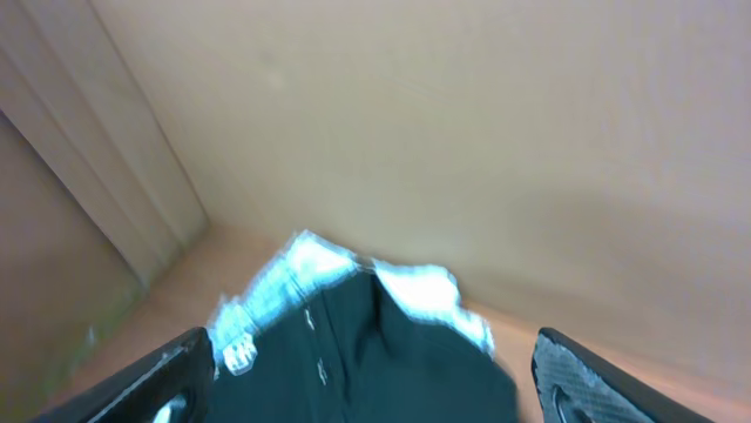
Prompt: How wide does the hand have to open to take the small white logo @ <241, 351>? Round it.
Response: About 1 inch.

